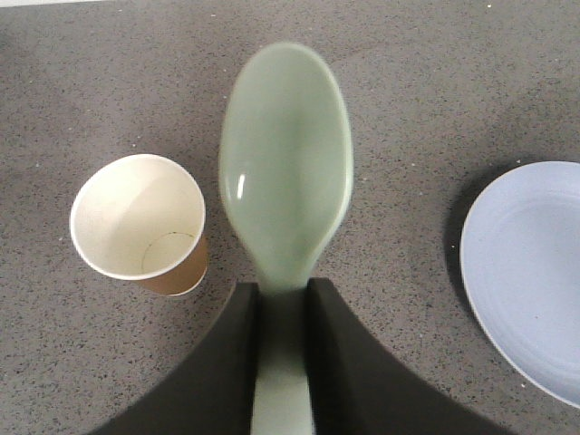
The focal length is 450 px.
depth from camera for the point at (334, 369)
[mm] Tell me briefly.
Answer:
The camera is 77 millimetres from the point at (334, 369).
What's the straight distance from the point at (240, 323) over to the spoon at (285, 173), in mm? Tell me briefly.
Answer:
roughly 45 millimetres
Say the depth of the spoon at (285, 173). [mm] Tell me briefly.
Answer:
The depth is 121 millimetres.
